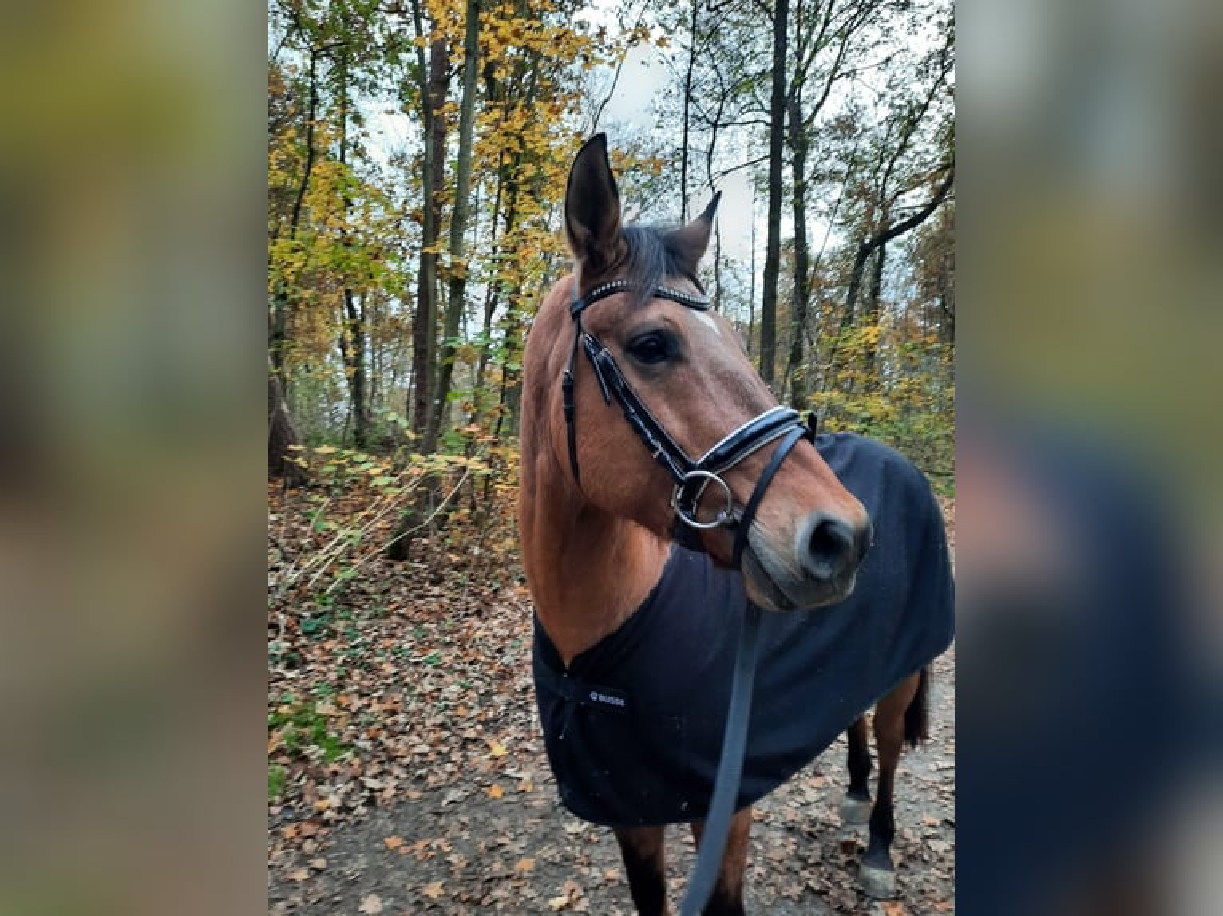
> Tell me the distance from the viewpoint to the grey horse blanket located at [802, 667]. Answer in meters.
The grey horse blanket located at [802, 667] sits about 1.416 m away.
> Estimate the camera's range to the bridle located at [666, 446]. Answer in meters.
It's about 1.076 m away.
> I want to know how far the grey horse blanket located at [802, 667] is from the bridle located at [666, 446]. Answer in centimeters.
That's roughly 62.1 cm.
